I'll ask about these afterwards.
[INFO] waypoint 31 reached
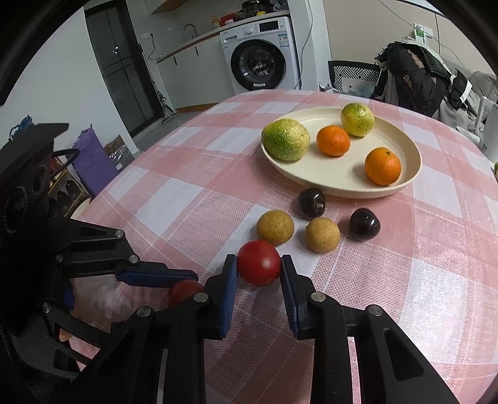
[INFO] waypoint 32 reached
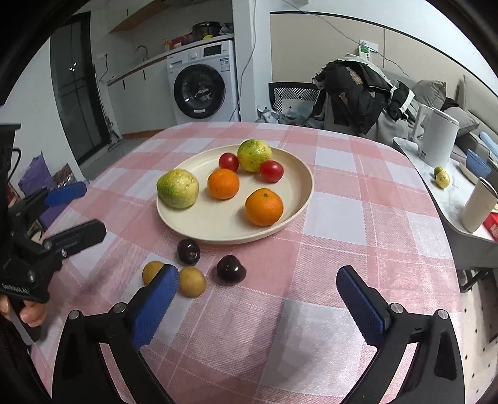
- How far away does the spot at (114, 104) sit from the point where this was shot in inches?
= 68.6
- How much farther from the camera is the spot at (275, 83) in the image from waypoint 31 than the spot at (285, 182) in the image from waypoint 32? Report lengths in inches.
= 41.9
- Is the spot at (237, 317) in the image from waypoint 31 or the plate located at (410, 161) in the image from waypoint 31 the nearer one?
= spot at (237, 317) in the image from waypoint 31
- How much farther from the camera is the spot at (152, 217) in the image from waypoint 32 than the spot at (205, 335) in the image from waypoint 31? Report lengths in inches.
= 7.1
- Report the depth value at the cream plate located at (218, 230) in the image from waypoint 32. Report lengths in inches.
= 8.7
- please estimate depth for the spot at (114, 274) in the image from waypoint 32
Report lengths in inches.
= 7.0
